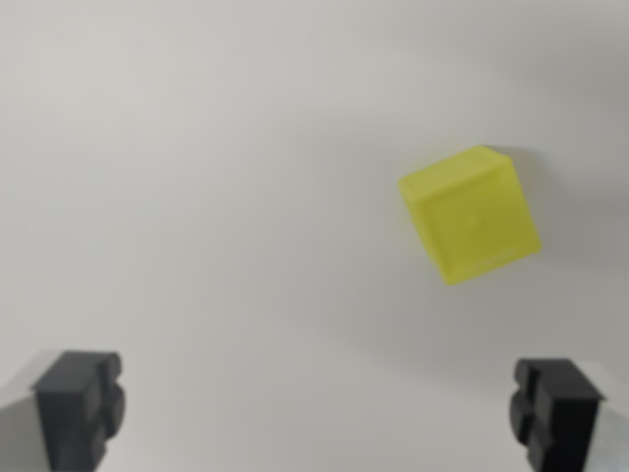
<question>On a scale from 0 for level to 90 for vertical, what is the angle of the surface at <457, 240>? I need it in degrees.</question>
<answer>Approximately 2°.</answer>
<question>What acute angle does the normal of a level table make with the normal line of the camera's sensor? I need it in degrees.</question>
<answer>Approximately 17°.</answer>
